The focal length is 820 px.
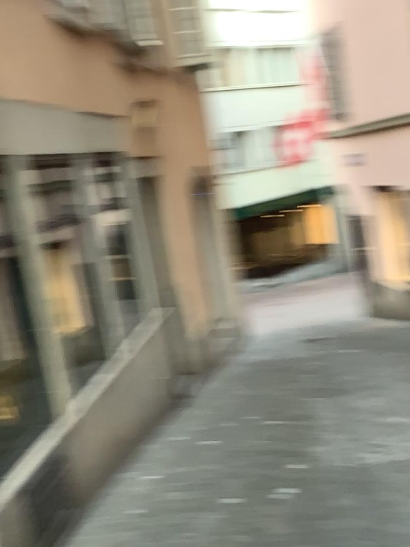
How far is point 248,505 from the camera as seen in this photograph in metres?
4.69

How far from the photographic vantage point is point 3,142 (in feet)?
15.7

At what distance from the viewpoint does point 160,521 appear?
15.3ft

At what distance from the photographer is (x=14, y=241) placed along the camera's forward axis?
191 inches

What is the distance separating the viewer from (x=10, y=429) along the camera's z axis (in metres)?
4.49

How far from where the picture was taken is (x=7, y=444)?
4378 millimetres
